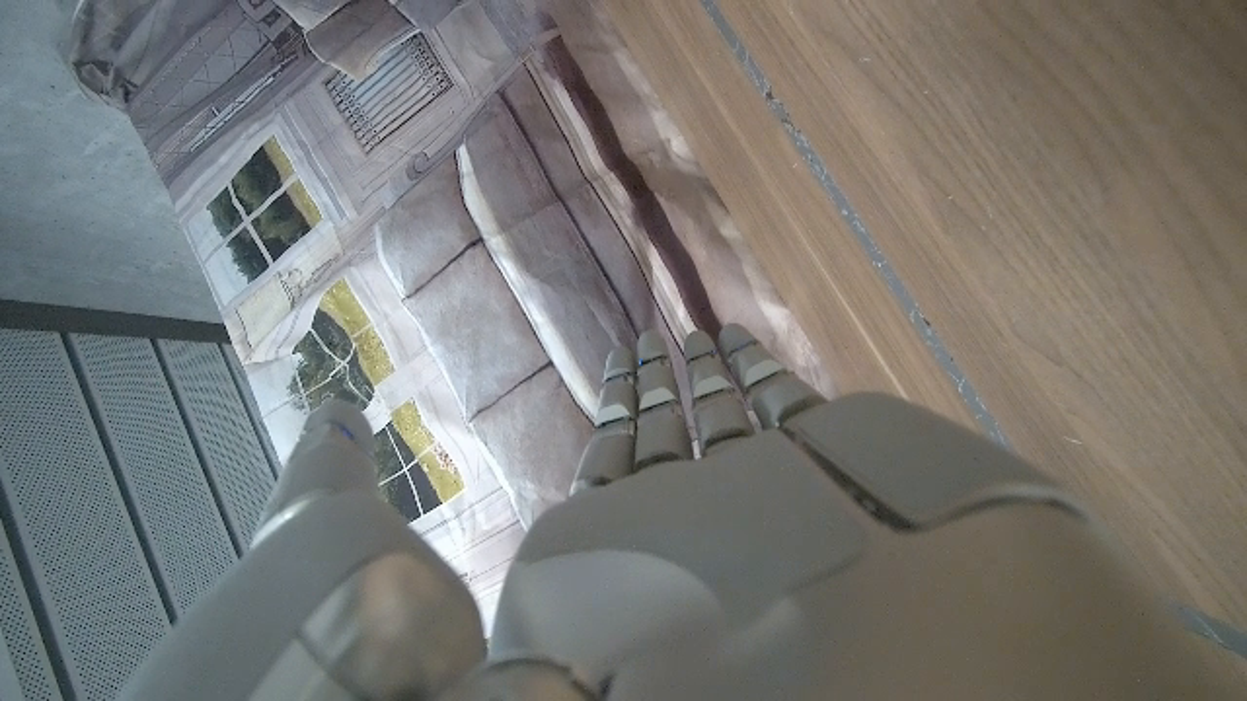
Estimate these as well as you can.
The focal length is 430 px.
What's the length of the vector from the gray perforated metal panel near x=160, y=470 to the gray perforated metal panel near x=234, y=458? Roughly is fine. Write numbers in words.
eighteen centimetres
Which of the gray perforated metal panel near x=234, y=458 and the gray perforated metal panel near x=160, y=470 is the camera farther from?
the gray perforated metal panel near x=234, y=458
